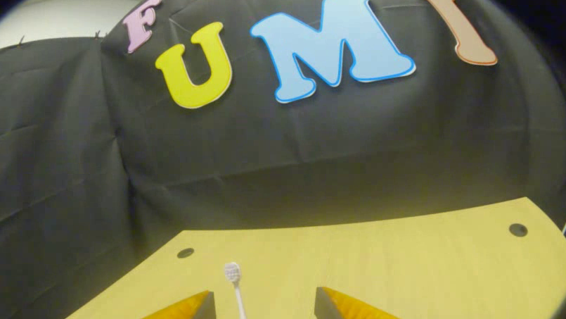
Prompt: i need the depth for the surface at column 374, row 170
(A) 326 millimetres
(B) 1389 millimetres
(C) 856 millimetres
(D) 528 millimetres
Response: (D) 528 millimetres

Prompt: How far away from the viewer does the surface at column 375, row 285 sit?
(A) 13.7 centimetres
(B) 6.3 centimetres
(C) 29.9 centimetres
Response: (C) 29.9 centimetres

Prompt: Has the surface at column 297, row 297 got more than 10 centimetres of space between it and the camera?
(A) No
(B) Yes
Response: (B) Yes

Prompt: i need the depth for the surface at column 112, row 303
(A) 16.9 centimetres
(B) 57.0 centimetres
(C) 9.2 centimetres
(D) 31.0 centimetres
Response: (D) 31.0 centimetres

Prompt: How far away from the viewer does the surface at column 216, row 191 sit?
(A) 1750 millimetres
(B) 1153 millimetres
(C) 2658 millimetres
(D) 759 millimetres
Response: (D) 759 millimetres

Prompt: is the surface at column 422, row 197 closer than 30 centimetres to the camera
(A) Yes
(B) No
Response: (B) No

